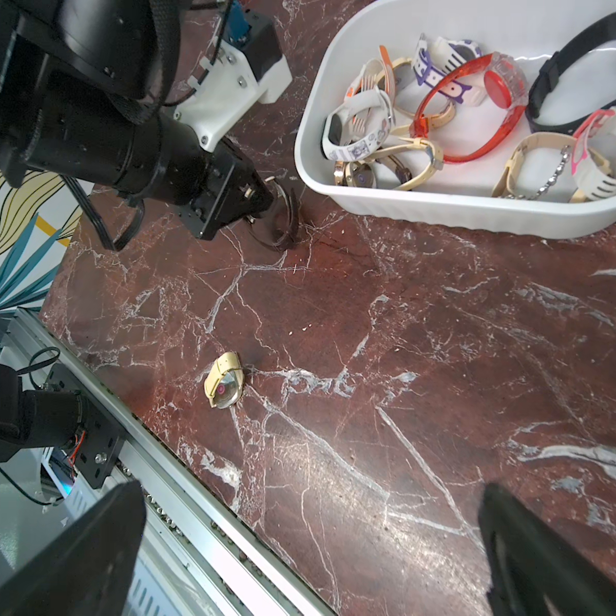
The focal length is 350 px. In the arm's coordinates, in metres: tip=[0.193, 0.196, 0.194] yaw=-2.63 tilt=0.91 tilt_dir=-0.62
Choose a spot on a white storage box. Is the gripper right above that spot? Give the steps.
White storage box: at (523, 29)
Where the gripper would land: (427, 459)
Gap right in the picture ≈ 0.106 m
Gap up in the picture ≈ 0.288 m
Picture right, in the arm's axes = (cos(yaw), sin(yaw)) = (cos(-2.63), sin(-2.63)) = (-0.872, -0.490)
Picture up, in the arm's axes = (-sin(yaw), cos(yaw)) = (0.490, -0.872)
Move = gap right · picture right + gap up · picture up = 0.106 · (-0.872, -0.490) + 0.288 · (0.490, -0.872) = (0.049, -0.303) m
Goal = tip + move = (0.193, 0.196) + (0.049, -0.303) = (0.242, -0.107) m
Length of the move = √(0.049² + (-0.303)²) = 0.307 m
Lined up (within 0.02 m)? 0.307 ≥ 0.02, so no
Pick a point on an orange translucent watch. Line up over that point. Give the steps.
Orange translucent watch: at (499, 95)
Where the gripper would land: (427, 459)
Gap right in the picture ≈ 0.082 m
Gap up in the picture ≈ 0.235 m
Picture right, in the arm's axes = (cos(yaw), sin(yaw)) = (cos(-2.63), sin(-2.63)) = (-0.872, -0.490)
Picture up, in the arm's axes = (-sin(yaw), cos(yaw)) = (0.490, -0.872)
Move = gap right · picture right + gap up · picture up = 0.082 · (-0.872, -0.490) + 0.235 · (0.490, -0.872) = (0.044, -0.245) m
Goal = tip + move = (0.193, 0.196) + (0.044, -0.245) = (0.237, -0.049) m
Length of the move = √(0.044² + (-0.245)²) = 0.249 m
Lined up to begin with (within 0.02 m)? 0.249 ≥ 0.02, so no
